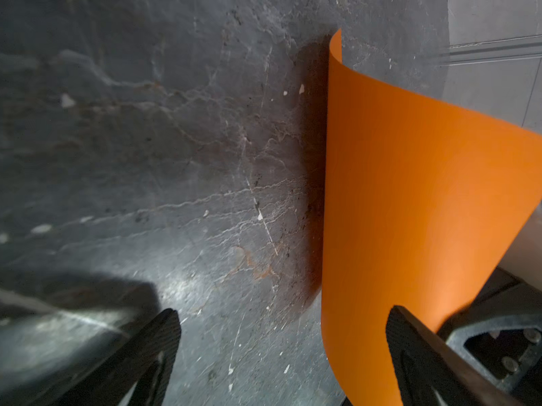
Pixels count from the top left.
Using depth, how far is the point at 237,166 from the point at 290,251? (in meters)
About 0.081 meters apart.
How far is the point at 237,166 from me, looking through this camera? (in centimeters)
About 11.5 centimeters.
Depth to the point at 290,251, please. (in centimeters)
17.0 centimeters or so.
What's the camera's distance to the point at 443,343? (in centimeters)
Its depth is about 7.3 centimeters.
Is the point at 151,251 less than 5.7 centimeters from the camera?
no
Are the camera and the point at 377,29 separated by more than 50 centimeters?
no
